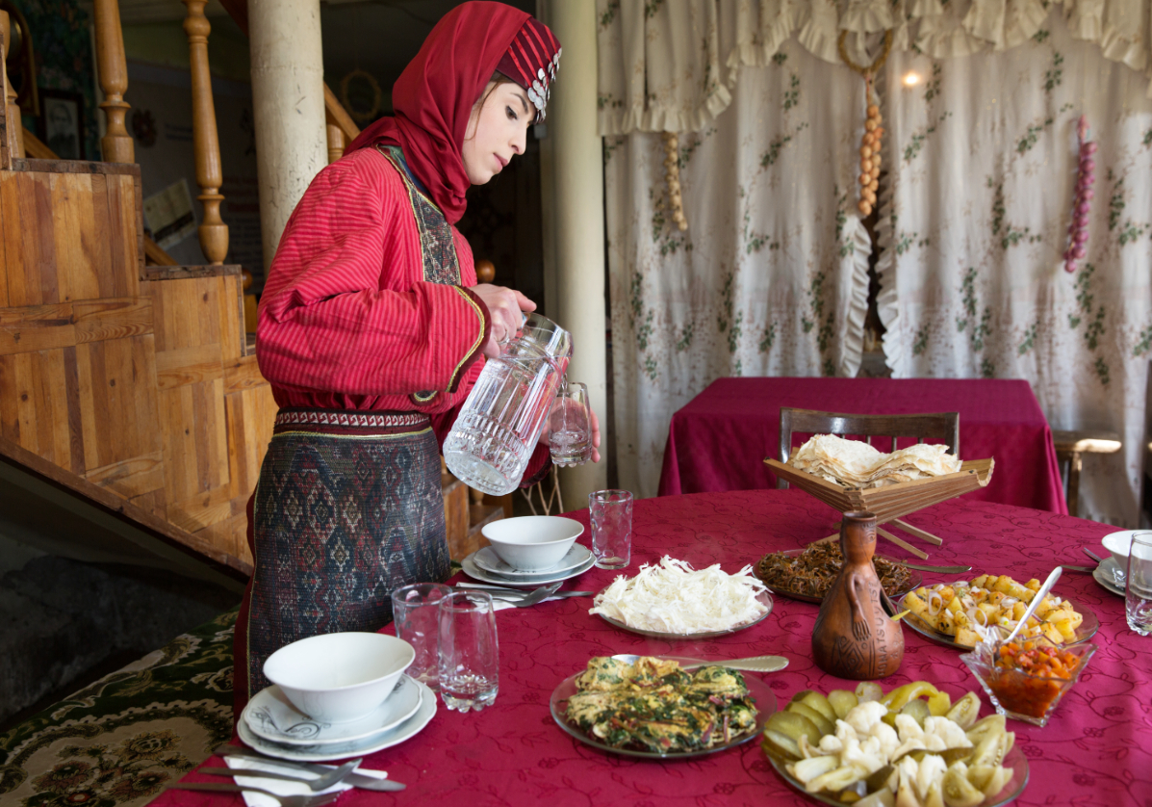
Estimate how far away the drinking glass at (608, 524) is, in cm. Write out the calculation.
Edge pixels: (610, 489), (610, 569)
Real size ≈ 13.0 cm
Size in pixels = 569 - 489 = 80 px
Focal length ≈ 880 px
Depth = focal length × real size / size in pixels = 880 × 13.0 / 80 = 143.0 cm
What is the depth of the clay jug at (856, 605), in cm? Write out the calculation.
Edge pixels: (858, 510), (858, 679)
Real size ≈ 19.3 cm
Size in pixels = 679 - 510 = 169 px
Depth = focal length × real size / size in pixels = 880 × 19.3 / 169 = 100.5 cm
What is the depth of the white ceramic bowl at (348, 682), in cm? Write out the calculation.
Edge pixels: (264, 674), (414, 650)
Real size ≈ 16.9 cm
Size in pixels = √((414 - 264)² + (674 - 650)²) = 152 px
Depth = focal length × real size / size in pixels = 880 × 16.9 / 152 = 97.8 cm
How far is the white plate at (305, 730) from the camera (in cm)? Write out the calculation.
Edge pixels: (241, 717), (421, 701)
Real size ≈ 18.5 cm
Size in pixels = √((421 - 241)² + (717 - 701)²) = 181 px
Depth = focal length × real size / size in pixels = 880 × 18.5 / 181 = 89.9 cm
